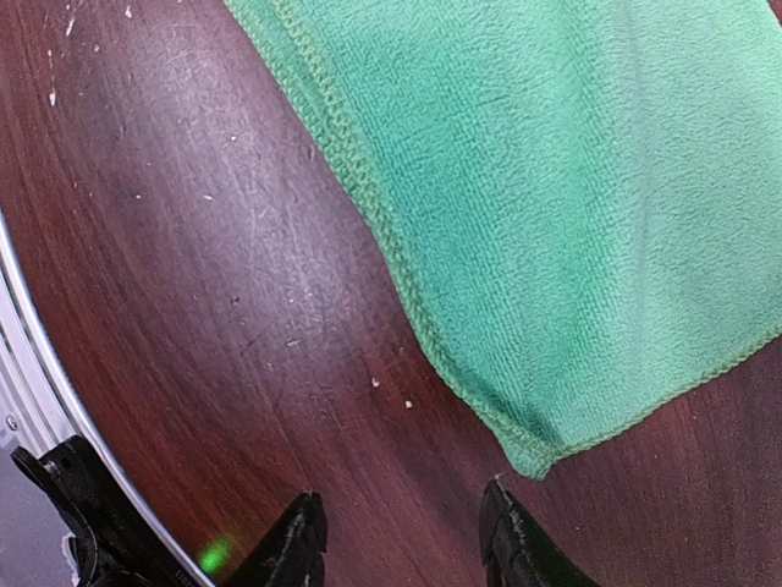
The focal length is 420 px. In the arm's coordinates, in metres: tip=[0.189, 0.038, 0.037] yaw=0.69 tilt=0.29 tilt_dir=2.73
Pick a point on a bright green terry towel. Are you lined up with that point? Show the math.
Bright green terry towel: pixel (560, 165)
Going straight down, the gripper lands at: (416, 449)
Gap right in the image ≈ 0.040 m
Gap up in the image ≈ 0.085 m
Image right, in the arm's axes = (cos(yaw), sin(yaw)) = (cos(0.69), sin(0.69)) = (0.771, 0.637)
Image up, in the arm's axes = (-sin(yaw), cos(yaw)) = (-0.637, 0.771)
Move = gap right · image right + gap up · image up = 0.040 · (0.771, 0.637) + 0.085 · (-0.637, 0.771) = (-0.023, 0.091) m
Goal = tip + move = (0.189, 0.038) + (-0.023, 0.091) = (0.166, 0.129) m
Distance to move = √((-0.023)² + 0.091²) = 0.094 m
Lined up (within 0.02 m)? 0.094 ≥ 0.02, so no
